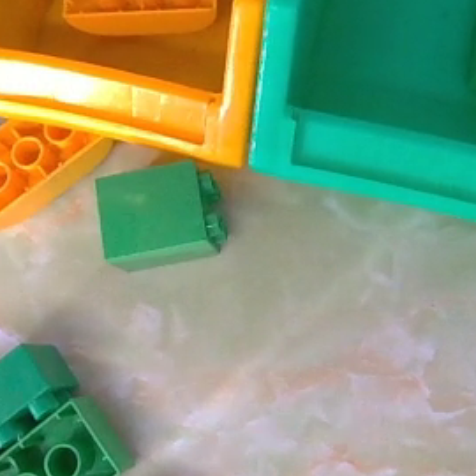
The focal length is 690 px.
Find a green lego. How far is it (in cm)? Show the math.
Position in the image: (157, 215)
Endpoints: (99, 227), (221, 204)
Span in pixels = √((221 − 99)² + (227 − 204)²) = 124 px
Actual span ≈ 4.6 cm
Depth = focal length × actual span / span in pixels = 690 × 4.6 / 124 = 25.6 cm
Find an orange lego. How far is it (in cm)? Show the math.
Position in the image: (23, 166)
Endpoints: (0, 127), (55, 198)
Span in pixels = √((55 − 0)² + (198 − 127)²) = 90 px
Actual span ≈ 3.6 cm
Depth = focal length × actual span / span in pixels = 690 × 3.6 / 90 = 27.6 cm
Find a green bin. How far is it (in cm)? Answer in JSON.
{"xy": [408, 157], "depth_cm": 23.7}
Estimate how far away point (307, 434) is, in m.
0.255
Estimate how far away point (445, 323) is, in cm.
26.0
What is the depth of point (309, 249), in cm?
27.3
